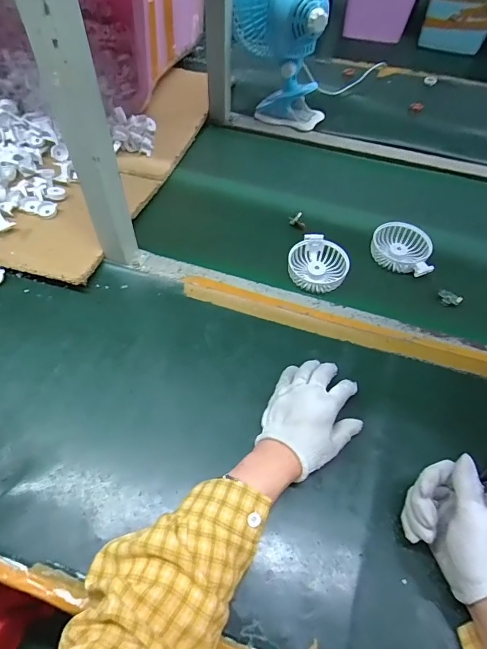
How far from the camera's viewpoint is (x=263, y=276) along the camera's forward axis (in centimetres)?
63.2

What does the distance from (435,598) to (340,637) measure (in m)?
0.100

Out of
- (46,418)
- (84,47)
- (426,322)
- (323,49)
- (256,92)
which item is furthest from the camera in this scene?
(323,49)

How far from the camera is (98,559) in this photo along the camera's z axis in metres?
0.357

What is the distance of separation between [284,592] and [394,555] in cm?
11.9

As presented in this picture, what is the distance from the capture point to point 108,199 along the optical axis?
0.498 meters

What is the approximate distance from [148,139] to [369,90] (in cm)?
49.8

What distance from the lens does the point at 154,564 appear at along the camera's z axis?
34.2cm

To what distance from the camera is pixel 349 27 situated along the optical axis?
74.44 inches

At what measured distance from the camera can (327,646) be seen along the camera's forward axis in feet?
1.194

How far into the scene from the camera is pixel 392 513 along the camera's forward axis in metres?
0.426

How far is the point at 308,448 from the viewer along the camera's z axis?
16.28 inches

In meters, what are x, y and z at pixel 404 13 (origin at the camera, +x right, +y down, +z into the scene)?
(0.696, -1.349, 1.721)

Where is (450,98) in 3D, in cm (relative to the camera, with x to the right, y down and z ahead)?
(40.9, -44.6, 78.4)

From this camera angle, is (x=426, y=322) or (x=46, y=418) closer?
(x=46, y=418)

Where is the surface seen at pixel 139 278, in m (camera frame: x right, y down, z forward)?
(-0.154, -0.068, 0.585)

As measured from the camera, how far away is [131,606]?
0.318 metres

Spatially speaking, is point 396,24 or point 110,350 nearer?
point 110,350

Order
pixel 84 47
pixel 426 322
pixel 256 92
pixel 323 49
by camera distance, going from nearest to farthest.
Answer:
1. pixel 84 47
2. pixel 426 322
3. pixel 256 92
4. pixel 323 49

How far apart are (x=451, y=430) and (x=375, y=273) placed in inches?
10.04

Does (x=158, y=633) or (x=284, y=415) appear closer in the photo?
(x=158, y=633)

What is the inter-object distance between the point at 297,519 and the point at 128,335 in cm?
31.1

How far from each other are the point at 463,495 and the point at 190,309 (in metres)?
0.381
